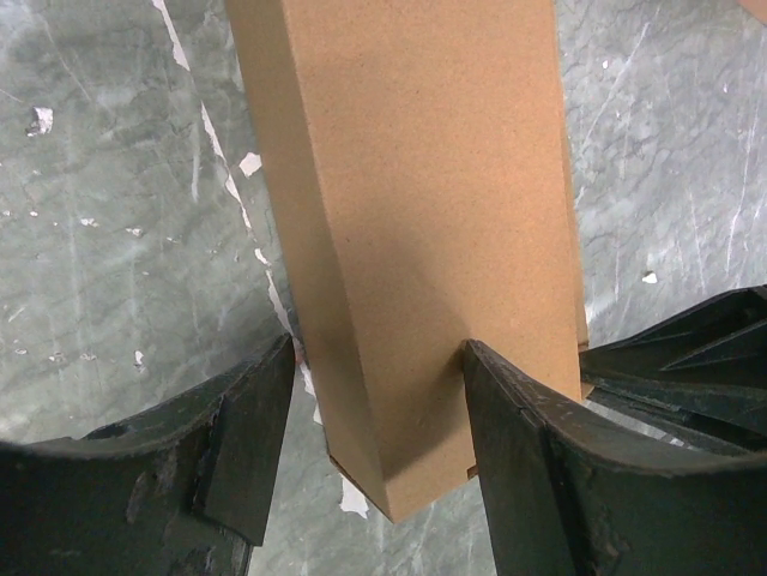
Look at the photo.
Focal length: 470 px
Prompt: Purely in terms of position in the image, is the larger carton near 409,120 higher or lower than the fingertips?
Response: In the image, the larger carton near 409,120 appears higher than the fingertips.

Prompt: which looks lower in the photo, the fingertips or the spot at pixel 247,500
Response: In the photo, the spot at pixel 247,500 appears lower than the fingertips.

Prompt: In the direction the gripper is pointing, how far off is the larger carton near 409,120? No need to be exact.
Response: About 0.04 m along the axis.

